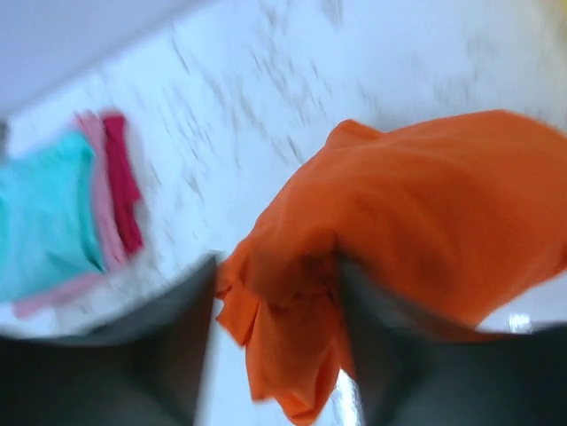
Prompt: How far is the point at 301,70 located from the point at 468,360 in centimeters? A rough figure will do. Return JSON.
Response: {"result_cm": 28}

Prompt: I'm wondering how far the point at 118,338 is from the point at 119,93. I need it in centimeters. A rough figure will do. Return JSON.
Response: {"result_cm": 35}

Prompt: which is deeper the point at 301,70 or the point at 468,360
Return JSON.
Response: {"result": "point at 301,70"}

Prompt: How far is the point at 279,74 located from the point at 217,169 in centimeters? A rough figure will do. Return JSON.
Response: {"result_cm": 10}

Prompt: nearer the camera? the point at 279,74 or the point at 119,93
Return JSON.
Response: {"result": "point at 279,74"}

